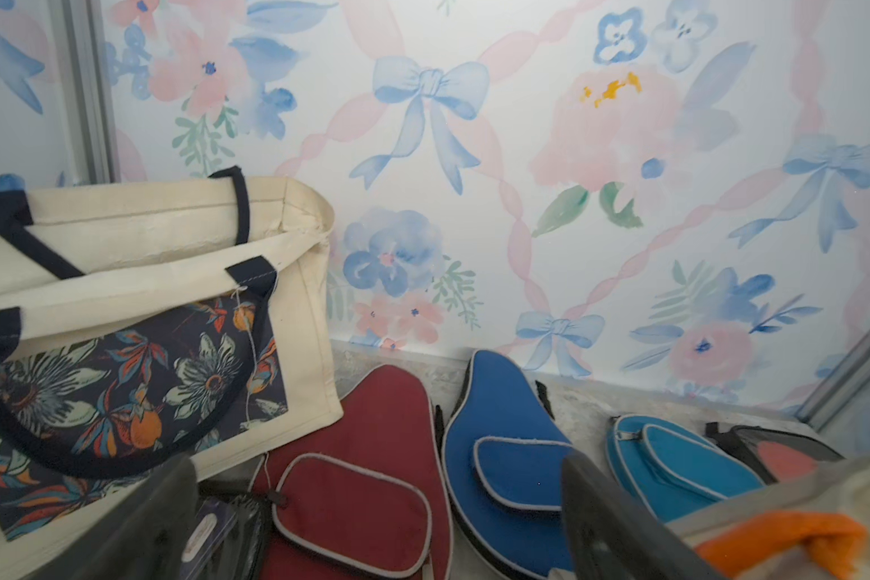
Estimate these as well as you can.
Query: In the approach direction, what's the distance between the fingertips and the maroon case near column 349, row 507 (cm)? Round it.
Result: 15
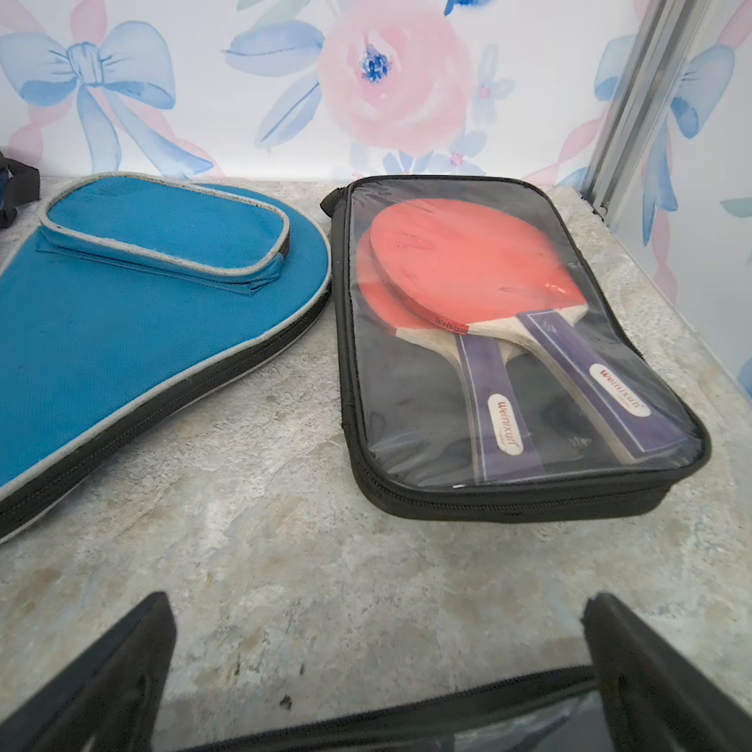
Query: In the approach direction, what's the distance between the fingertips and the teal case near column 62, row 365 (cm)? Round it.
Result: 13
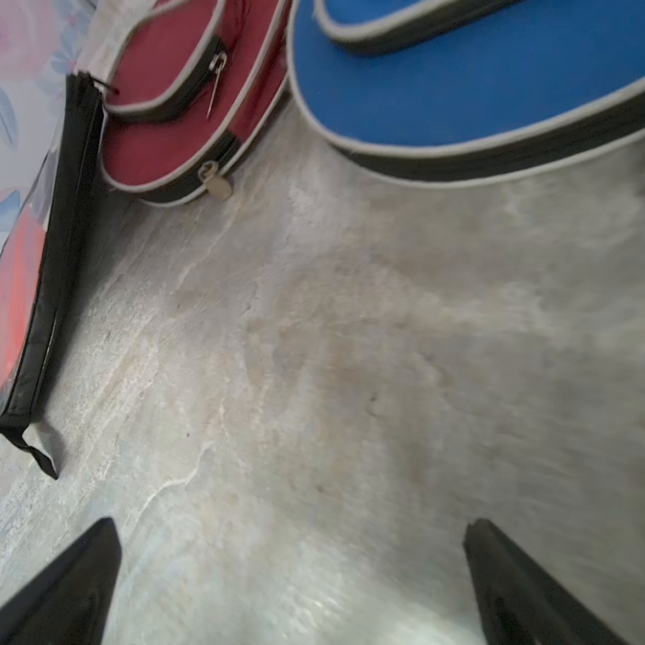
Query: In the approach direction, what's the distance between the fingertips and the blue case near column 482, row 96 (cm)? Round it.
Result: 8
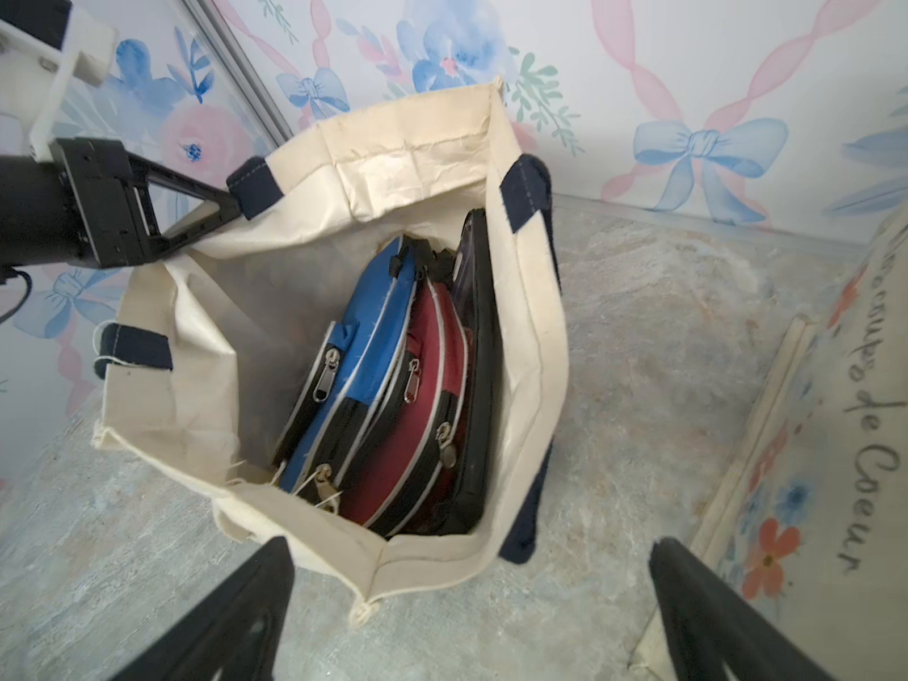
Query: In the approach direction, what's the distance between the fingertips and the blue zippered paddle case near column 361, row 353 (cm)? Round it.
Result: 20
